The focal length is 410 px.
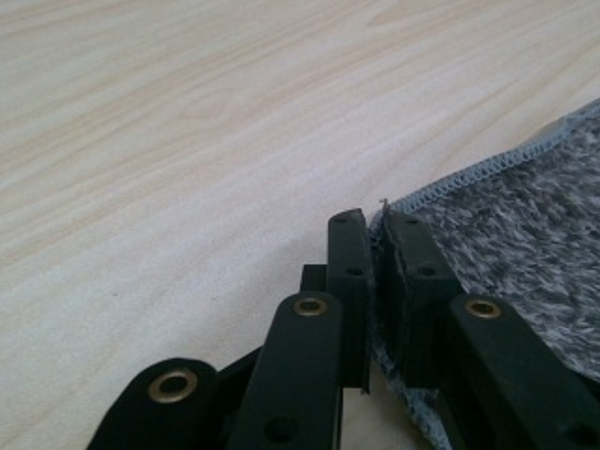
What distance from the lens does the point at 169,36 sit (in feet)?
0.547

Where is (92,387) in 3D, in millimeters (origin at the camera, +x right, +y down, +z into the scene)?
(-56, 44, 115)

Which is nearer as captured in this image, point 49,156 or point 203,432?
point 203,432

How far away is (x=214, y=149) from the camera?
0.144 metres

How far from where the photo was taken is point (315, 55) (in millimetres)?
160

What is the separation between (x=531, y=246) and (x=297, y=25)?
12.5 centimetres

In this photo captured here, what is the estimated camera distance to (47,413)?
0.371 ft

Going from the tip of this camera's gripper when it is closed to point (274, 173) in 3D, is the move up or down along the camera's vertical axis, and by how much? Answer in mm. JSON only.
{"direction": "up", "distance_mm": 25}

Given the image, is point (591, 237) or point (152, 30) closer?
point (591, 237)

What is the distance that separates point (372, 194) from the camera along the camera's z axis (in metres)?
0.135

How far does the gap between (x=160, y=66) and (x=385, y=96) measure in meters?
0.087

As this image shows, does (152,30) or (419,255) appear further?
(152,30)

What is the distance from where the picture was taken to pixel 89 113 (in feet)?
0.500

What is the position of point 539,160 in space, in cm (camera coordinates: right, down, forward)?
(7.8, -2.1, 12.6)

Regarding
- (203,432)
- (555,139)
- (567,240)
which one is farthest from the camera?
(555,139)

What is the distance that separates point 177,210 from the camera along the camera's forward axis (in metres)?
0.135

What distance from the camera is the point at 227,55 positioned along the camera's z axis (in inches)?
6.36

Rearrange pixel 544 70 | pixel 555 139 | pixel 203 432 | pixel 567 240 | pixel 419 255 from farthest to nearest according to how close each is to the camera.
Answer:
1. pixel 544 70
2. pixel 555 139
3. pixel 567 240
4. pixel 419 255
5. pixel 203 432

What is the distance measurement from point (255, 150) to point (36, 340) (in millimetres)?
86

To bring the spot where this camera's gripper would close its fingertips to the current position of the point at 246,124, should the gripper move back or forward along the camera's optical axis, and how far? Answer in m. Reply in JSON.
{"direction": "forward", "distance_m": 0.036}

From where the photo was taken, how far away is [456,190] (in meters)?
0.119

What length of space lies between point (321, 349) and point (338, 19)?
0.150 m

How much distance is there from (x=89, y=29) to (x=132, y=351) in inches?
5.12

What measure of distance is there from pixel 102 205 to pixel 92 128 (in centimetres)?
3.2

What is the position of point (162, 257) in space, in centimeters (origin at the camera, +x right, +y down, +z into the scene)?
(-4.2, 1.0, 12.9)

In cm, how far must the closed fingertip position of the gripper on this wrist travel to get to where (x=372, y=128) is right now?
5.4

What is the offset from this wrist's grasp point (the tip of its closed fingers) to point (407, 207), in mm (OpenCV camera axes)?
(11, -13, 3)
